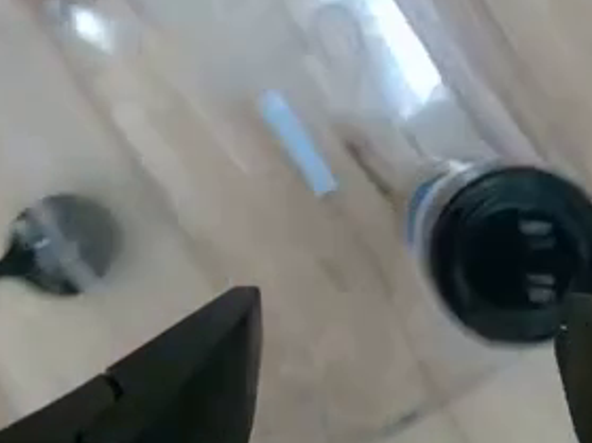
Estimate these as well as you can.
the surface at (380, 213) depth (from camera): 27.3 centimetres
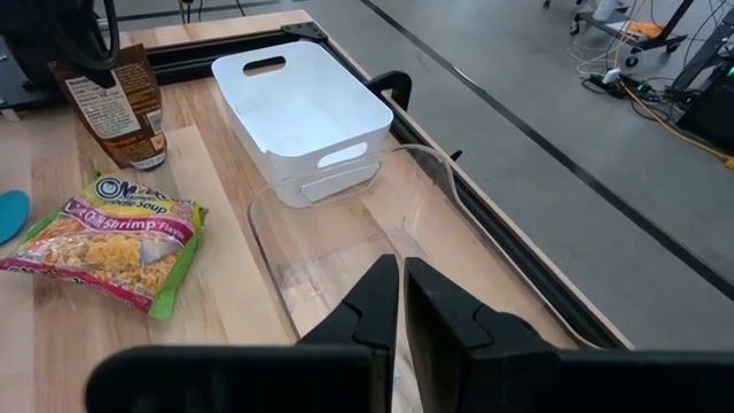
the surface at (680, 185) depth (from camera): 188.2 centimetres
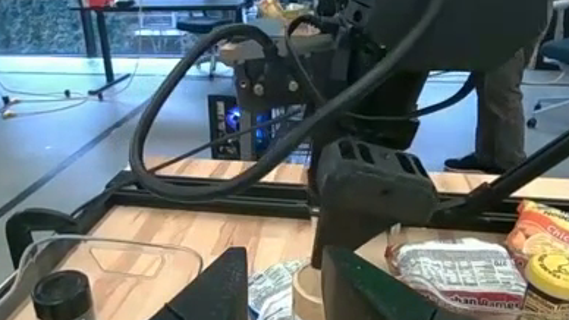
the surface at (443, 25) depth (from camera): 20.0 centimetres
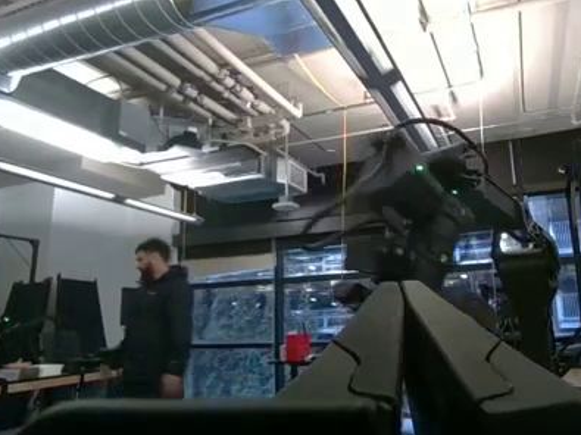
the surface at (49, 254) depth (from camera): 473.0 centimetres
